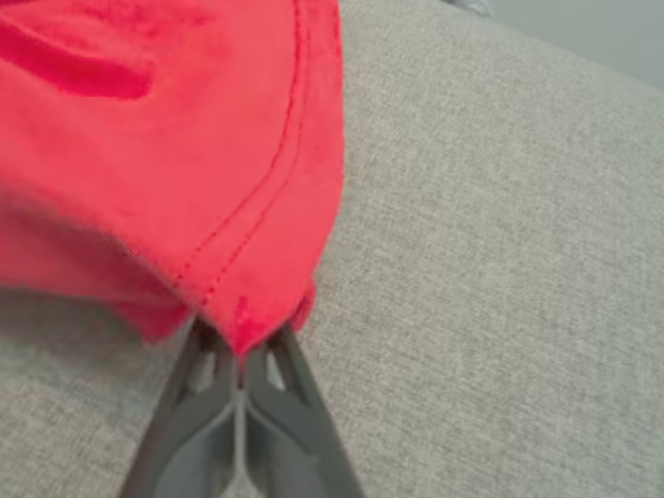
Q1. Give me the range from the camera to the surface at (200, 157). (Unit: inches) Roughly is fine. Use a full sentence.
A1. The distance from the camera to the surface at (200, 157) is 6 in.

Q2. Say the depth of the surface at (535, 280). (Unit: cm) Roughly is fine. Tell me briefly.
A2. The depth of the surface at (535, 280) is 20 cm.

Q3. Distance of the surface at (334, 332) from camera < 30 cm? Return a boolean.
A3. True

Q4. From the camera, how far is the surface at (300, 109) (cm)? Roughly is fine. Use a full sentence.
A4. Seen from the camera, the surface at (300, 109) lies at a depth of 18 cm.

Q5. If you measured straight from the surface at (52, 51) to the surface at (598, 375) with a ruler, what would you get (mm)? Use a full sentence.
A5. Taking depth into account, the surface at (52, 51) and the surface at (598, 375) are 177 mm apart.

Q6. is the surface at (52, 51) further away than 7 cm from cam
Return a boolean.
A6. True

